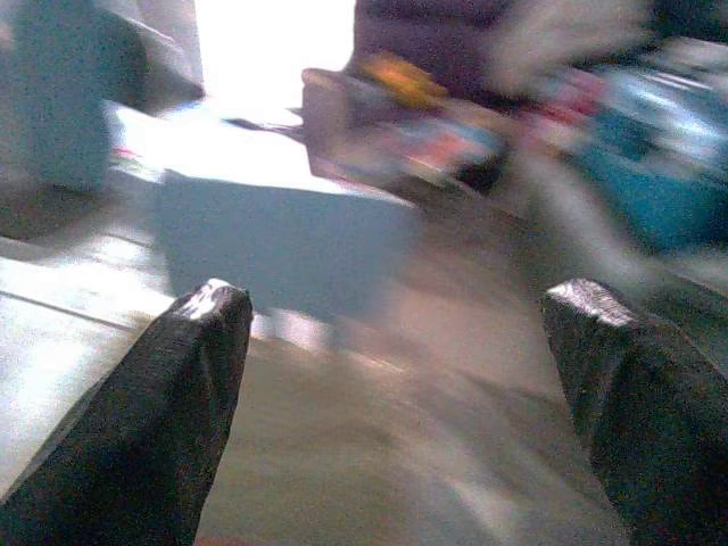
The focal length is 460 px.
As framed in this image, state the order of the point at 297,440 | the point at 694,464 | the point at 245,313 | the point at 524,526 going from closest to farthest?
the point at 694,464 → the point at 245,313 → the point at 297,440 → the point at 524,526

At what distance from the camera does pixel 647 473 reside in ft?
0.225

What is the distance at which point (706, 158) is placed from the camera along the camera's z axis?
80.9 cm

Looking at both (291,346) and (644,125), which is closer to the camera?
(291,346)

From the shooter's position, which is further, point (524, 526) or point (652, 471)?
point (524, 526)

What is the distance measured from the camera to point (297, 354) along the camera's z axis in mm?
634

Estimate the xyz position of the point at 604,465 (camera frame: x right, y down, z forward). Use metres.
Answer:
(0.041, 0.034, 0.080)

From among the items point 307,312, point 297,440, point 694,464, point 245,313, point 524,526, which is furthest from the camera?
point 524,526

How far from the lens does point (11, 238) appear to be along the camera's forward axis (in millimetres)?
814

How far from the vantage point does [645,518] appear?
7.0cm

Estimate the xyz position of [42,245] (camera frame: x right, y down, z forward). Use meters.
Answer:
(-0.576, -0.046, 0.811)

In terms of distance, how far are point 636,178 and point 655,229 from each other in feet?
0.491

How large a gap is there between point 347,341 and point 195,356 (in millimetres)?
590

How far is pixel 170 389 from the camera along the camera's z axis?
0.063 meters

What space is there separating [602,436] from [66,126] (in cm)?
109.6

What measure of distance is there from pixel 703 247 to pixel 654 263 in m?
0.078

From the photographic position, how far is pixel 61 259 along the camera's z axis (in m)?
0.819

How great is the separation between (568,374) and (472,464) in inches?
37.54

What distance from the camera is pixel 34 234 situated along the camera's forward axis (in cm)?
83.1

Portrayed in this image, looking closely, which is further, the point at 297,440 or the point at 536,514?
the point at 536,514

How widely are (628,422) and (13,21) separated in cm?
117.9

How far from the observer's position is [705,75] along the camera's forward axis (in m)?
1.027

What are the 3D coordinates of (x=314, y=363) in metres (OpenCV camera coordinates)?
(-0.070, 0.126, 0.623)
